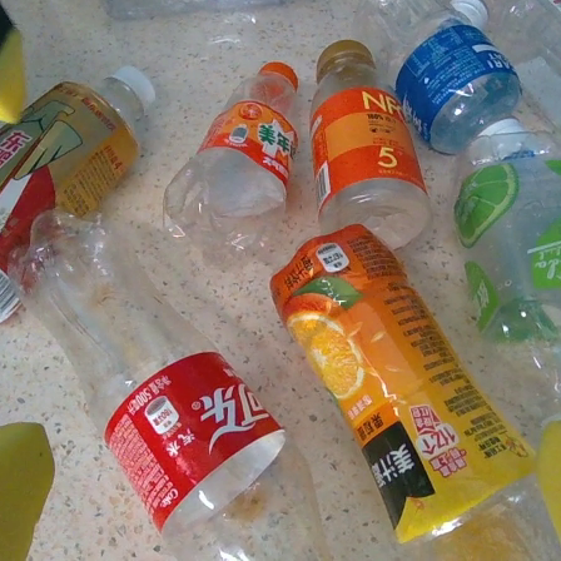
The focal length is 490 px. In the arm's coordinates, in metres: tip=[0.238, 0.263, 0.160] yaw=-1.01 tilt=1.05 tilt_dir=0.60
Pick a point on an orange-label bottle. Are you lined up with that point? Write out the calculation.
Orange-label bottle: at (362, 142)
Going straight down, the gripper lands at: (315, 527)
Error right in the image ≈ 0.032 m
Error up in the image ≈ 0.170 m
Image right, in the arm's axes = (cos(yaw), sin(yaw)) = (cos(-1.01), sin(-1.01)) = (0.532, -0.847)
Image up, in the arm's axes = (-sin(yaw), cos(yaw)) = (0.847, 0.532)
Move = error right × image right + error up × image up = 0.032 × (0.532, -0.847) + 0.170 × (0.847, 0.532) = (0.161, 0.063) m
Target = tip + move = (0.238, 0.263) + (0.161, 0.063) = (0.399, 0.326) m
Distance to move = √(0.161² + 0.063²) = 0.173 m
Lined up (within 0.02 m)? 0.173 ≥ 0.02, so no
